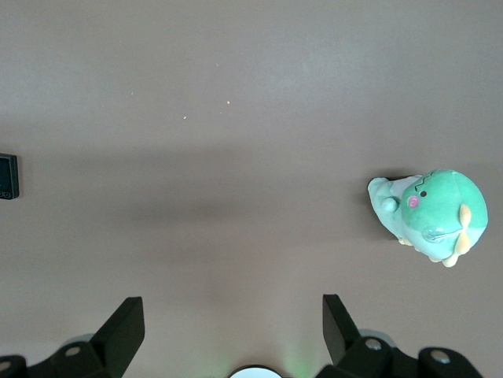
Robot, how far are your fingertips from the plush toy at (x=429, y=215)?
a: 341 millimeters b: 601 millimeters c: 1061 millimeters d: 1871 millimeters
a
